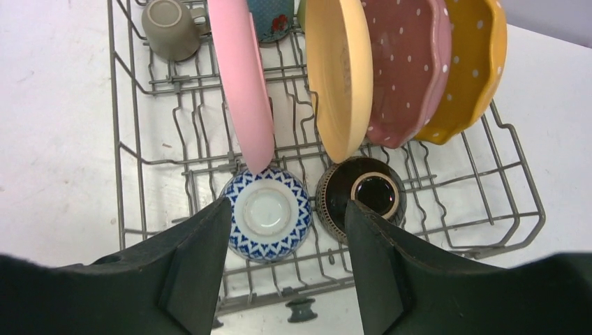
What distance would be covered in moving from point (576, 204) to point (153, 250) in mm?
565

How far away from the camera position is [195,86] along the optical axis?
1.356ft

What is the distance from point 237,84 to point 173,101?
0.693 feet

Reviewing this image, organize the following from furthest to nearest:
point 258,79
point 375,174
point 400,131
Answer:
point 375,174, point 400,131, point 258,79

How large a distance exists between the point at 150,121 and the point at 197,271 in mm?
351

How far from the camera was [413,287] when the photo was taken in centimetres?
6.7

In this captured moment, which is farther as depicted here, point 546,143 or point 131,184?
point 546,143

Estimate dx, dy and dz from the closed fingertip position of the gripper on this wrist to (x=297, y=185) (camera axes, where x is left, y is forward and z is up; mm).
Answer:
(-7, 197, -3)

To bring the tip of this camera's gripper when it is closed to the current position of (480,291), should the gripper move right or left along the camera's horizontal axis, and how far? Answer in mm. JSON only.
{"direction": "right", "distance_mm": 32}

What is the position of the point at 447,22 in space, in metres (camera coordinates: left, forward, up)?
(-0.129, 0.251, 0.121)

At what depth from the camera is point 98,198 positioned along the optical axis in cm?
36.4

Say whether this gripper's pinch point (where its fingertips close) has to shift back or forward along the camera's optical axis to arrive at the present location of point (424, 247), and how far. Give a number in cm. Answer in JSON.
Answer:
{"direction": "back", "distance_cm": 6.3}

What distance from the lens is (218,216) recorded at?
0.392 ft

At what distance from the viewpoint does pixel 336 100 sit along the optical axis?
1.215 feet

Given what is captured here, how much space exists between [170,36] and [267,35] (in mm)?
125

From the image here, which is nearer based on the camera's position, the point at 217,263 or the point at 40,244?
the point at 217,263

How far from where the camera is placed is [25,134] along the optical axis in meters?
0.373

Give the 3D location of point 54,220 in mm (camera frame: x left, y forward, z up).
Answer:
(282, 353, -63)

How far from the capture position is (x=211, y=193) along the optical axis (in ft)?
1.229

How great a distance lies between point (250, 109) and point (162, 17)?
21.7 centimetres

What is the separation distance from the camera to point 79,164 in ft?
1.219

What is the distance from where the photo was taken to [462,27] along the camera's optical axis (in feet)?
0.933

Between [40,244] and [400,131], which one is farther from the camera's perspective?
[40,244]

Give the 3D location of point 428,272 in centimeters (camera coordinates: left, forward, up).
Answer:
(-2.7, 6.0, -2.1)

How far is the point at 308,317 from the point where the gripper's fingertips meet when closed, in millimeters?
181

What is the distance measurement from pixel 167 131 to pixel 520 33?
577 millimetres

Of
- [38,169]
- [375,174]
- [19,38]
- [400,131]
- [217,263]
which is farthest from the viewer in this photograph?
[19,38]
